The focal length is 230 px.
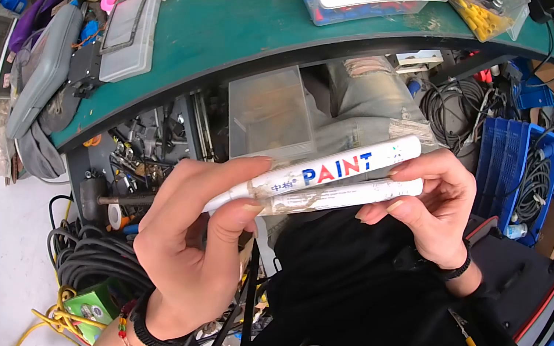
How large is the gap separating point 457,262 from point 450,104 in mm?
1109

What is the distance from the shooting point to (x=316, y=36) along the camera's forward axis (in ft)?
0.54

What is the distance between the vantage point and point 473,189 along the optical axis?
13.3 centimetres

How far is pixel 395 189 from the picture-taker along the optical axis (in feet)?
0.43

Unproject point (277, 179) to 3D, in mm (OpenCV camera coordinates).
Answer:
(0, 4, 120)

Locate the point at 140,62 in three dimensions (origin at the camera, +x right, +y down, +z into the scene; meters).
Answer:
(-0.121, -0.099, 0.158)

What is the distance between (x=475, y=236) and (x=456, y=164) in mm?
796

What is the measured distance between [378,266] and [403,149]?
205 millimetres

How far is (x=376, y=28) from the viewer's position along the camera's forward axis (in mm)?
158

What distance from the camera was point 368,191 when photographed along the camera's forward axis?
13.3 centimetres

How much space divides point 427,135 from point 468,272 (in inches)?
10.64

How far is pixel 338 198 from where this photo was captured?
0.13 meters

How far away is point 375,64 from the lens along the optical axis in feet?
1.25

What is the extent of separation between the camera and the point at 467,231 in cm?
69.7

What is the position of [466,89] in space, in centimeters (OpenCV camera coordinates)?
(91.6, -39.3, 74.4)

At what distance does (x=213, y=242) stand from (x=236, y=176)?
0.04 m

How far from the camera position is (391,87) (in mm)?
387
